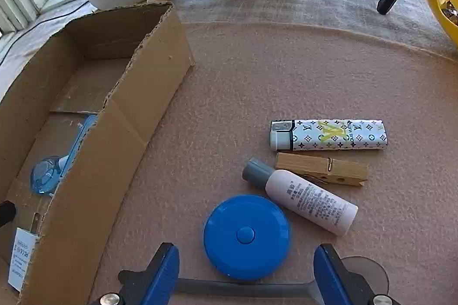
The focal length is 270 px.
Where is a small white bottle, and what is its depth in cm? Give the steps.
Position in the image: (305, 198)
Endpoints: (244, 167), (352, 223)
Span in pixels = √((352 − 244)² + (223 − 167)²) = 122 px
Real span ≈ 7.0 cm
Distance from the camera = focal length × real span / span in pixels = 270 × 7.0 / 122 = 15.5 cm
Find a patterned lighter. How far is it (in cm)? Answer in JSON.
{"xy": [328, 134], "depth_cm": 16.8}
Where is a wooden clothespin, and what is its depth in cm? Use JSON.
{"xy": [325, 170], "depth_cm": 15.7}
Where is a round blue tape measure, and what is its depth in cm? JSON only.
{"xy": [246, 234], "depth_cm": 14.5}
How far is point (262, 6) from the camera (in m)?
0.26
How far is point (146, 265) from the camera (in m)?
0.16
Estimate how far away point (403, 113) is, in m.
0.18
